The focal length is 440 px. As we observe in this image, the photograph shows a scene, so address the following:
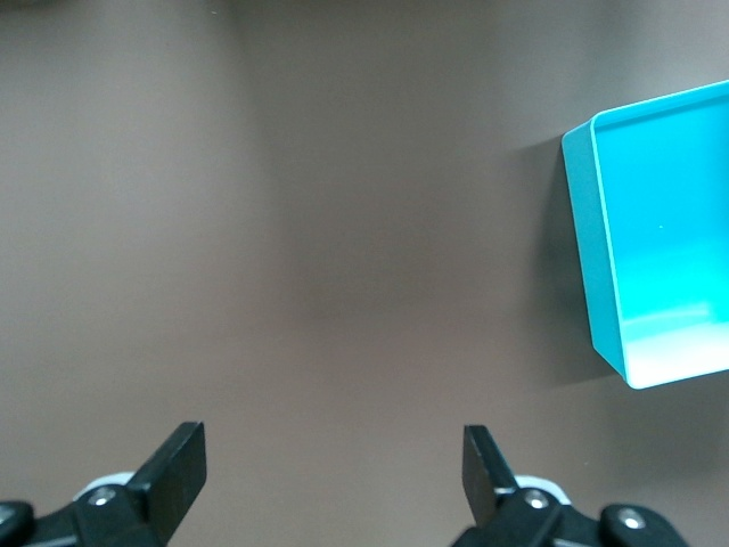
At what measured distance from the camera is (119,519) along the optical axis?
0.320 ft

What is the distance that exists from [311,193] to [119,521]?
1.649 feet

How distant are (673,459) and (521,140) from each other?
509 mm

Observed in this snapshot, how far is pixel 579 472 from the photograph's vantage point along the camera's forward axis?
0.638 meters

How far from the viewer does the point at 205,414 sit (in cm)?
62.8

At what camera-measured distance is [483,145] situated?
0.561m

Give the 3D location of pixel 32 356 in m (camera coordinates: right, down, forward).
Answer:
(-0.473, 0.114, 0.616)

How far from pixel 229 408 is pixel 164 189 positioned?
0.314m

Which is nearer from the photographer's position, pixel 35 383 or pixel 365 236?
pixel 365 236

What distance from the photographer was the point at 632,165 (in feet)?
1.850

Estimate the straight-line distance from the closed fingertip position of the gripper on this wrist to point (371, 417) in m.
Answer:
0.485

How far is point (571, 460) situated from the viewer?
63.5 cm

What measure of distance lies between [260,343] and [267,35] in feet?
1.301

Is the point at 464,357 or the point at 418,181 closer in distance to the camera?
the point at 418,181

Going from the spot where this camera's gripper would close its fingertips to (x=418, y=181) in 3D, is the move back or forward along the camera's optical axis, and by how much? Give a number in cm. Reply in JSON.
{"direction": "forward", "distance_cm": 40.6}

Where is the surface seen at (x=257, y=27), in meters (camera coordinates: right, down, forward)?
(-0.135, -0.305, 0.539)

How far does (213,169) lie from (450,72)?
324mm

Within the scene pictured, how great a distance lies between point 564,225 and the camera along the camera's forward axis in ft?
1.894

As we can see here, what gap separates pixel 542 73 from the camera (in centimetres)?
54.5

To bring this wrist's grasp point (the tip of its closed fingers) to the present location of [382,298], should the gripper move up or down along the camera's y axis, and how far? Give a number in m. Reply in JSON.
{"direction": "up", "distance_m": 0.029}

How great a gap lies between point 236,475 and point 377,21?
2.131 feet

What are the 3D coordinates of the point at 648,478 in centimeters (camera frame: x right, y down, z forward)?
(41.1, 29.6, 63.8)

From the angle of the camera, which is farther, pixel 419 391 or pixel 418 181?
pixel 419 391

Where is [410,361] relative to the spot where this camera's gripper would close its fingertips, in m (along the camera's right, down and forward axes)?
(0.071, 0.060, 0.448)

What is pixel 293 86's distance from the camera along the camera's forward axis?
550 mm
